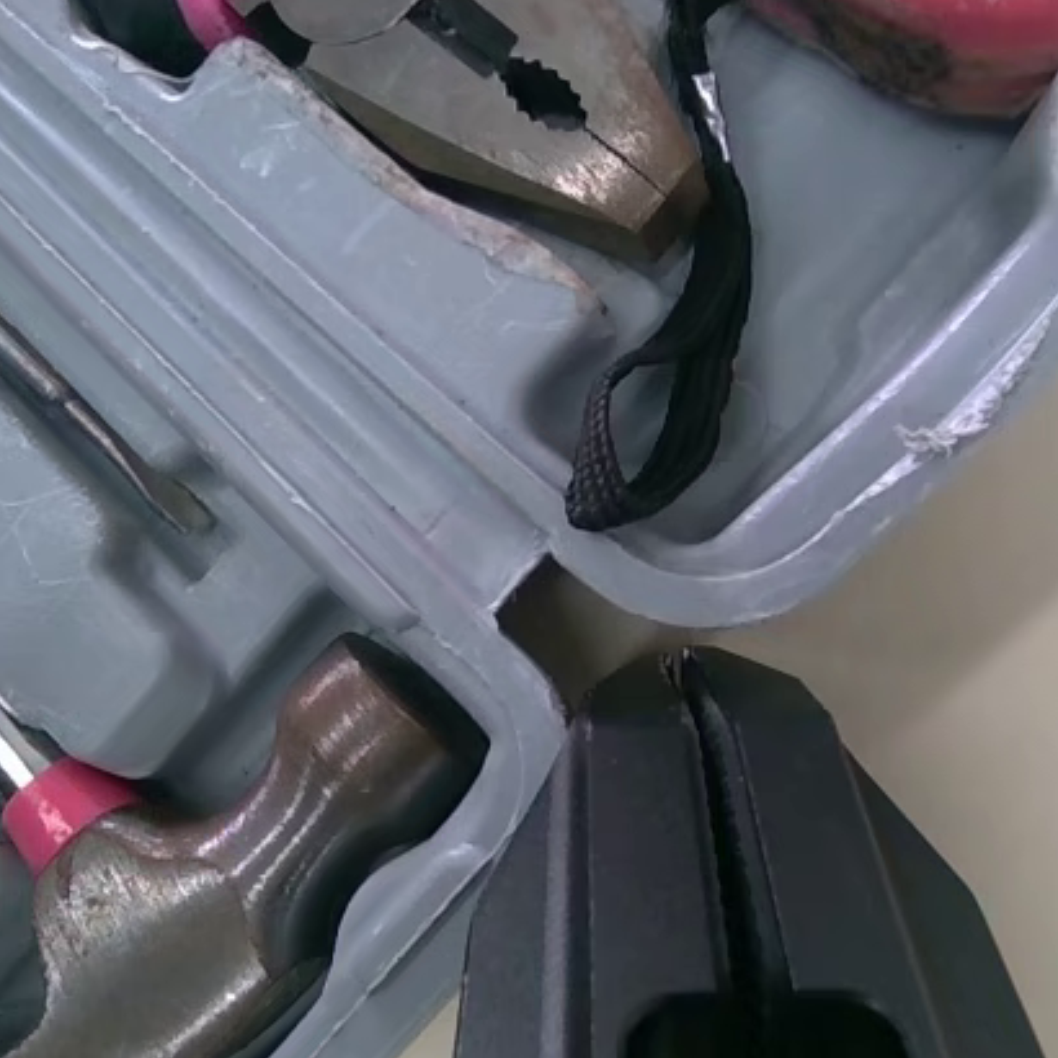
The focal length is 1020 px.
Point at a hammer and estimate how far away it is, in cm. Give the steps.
Position in the image: (140, 974)
Edge pixels: (52, 858), (260, 1051)
Apparent span = sqrt((260 - 52)^2 + (1051 - 858)^2) = 284 px
Actual span: about 2.8 cm
Distance = focal length * actual span / apparent span = 1020 * 2.8 / 284 = 10.1 cm
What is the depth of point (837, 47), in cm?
9.9
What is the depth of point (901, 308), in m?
0.096
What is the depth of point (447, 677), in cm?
9.0
